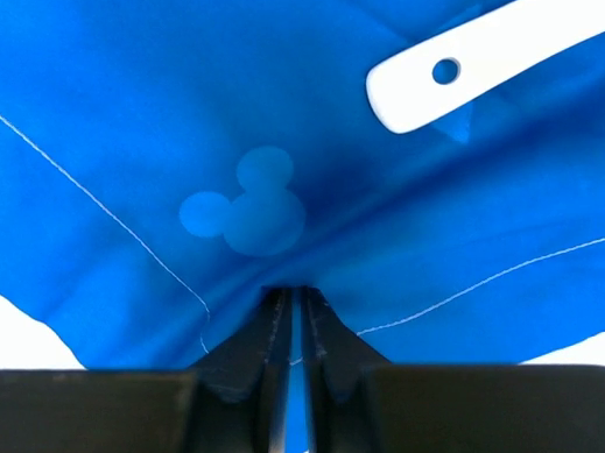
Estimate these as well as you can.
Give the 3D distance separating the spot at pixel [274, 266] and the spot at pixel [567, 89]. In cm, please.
9.3 centimeters
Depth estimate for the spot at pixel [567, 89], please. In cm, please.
12.0 centimeters
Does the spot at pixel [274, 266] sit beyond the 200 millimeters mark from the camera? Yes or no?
no
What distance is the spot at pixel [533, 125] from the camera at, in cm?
12.5 centimeters
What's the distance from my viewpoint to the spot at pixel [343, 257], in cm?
13.9 centimeters
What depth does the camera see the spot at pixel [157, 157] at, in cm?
11.6 centimeters
